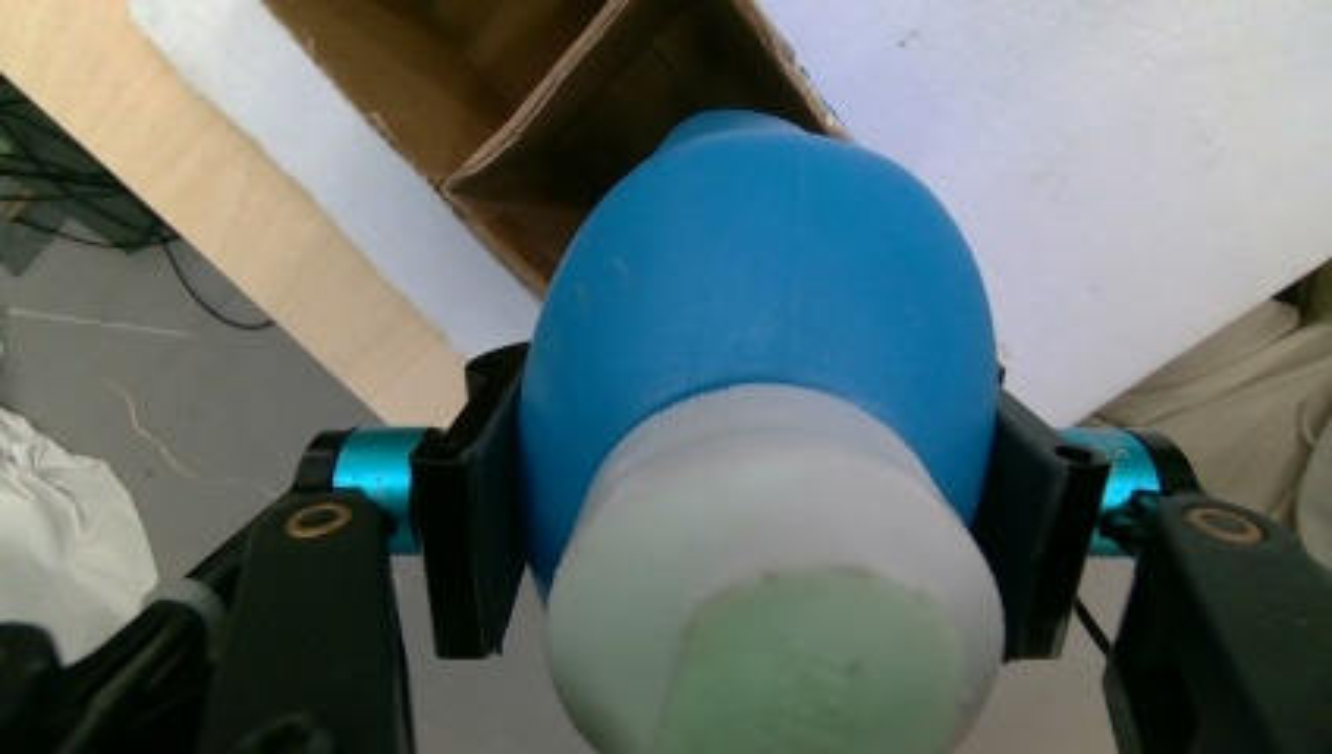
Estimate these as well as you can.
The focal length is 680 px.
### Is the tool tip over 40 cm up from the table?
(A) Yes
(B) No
B

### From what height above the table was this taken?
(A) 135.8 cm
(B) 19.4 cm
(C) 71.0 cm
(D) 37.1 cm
D

